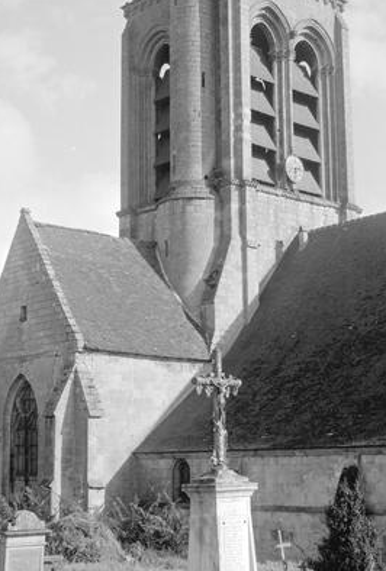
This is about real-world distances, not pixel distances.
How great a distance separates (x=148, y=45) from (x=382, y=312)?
1411 cm

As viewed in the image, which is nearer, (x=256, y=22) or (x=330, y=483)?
(x=330, y=483)

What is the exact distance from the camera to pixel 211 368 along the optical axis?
88.2ft

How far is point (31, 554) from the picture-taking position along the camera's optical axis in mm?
14308

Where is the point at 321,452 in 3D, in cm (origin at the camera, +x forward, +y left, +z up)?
(2015, -253, -330)

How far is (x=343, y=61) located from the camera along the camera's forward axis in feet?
107

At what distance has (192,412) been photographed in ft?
83.2

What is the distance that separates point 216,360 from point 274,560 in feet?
25.8

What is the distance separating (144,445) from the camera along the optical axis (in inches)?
986

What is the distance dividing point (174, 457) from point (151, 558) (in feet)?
10.8

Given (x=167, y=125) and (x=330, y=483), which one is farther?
(x=167, y=125)

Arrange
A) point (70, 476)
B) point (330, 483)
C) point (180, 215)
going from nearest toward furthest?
point (330, 483)
point (70, 476)
point (180, 215)

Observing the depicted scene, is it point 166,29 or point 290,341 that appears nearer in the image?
point 290,341

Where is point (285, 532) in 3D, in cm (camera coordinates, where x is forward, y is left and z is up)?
(2092, -188, -503)

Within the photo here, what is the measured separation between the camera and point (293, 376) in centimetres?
2310

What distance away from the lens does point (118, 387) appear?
24.9 meters

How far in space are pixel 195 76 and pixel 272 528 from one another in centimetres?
1390

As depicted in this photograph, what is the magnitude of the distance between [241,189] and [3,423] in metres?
9.22

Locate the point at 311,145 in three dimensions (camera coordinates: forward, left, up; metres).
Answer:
(31.83, -3.74, 4.43)

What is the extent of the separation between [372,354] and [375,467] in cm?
308

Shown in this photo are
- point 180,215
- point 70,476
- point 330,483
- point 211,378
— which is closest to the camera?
point 211,378

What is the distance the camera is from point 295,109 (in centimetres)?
3150

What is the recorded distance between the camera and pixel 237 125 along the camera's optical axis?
29.0 m
